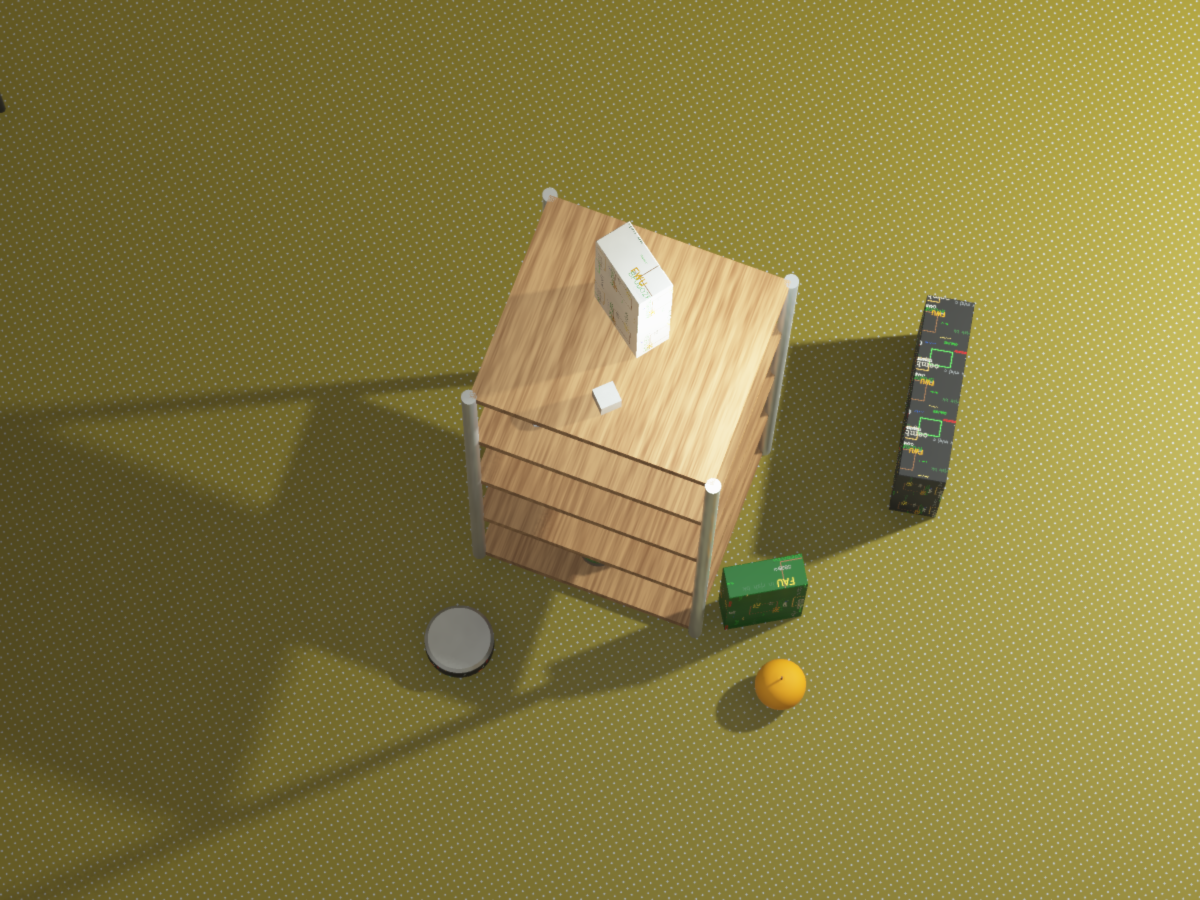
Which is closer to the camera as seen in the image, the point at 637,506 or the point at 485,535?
the point at 637,506

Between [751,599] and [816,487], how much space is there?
0.240 metres

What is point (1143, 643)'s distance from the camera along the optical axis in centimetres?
541.3

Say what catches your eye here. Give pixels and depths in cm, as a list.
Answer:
- can (459, 641): 537.0 cm

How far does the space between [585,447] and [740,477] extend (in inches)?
15.00

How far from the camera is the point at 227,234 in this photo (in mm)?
5549

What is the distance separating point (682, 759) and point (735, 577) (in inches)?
10.01

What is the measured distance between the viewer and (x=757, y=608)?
5335 mm

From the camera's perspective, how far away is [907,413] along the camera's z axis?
17.556ft

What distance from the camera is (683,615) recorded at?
5.402 metres

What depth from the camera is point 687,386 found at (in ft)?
15.752

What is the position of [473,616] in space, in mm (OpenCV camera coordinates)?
(-155, 204, 5379)

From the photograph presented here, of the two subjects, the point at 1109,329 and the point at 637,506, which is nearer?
the point at 637,506

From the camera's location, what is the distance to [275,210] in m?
5.558

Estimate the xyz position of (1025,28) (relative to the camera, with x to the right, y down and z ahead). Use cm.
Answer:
(54.5, -54.0, 563.5)

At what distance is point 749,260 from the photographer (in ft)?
18.194

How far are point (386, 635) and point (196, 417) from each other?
1.208ft
